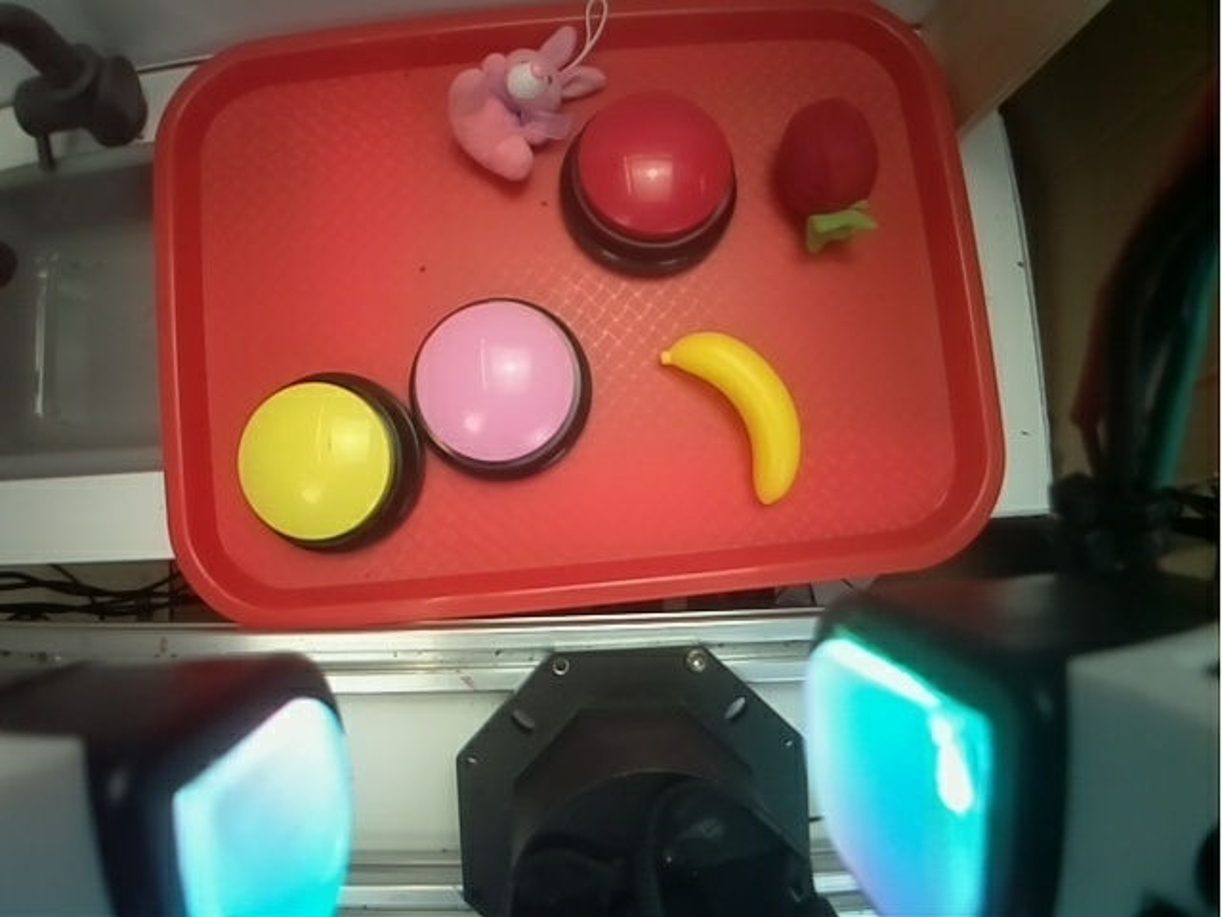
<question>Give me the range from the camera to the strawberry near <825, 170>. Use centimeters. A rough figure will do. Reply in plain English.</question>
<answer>It's roughly 29 cm from the lens.</answer>
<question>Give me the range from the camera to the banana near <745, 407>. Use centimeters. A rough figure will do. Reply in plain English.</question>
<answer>It's roughly 30 cm from the lens.</answer>
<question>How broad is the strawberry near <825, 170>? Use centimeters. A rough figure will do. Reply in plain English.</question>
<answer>Just about 5 cm.</answer>
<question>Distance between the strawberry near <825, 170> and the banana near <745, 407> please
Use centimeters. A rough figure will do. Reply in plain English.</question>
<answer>12 cm or so.</answer>
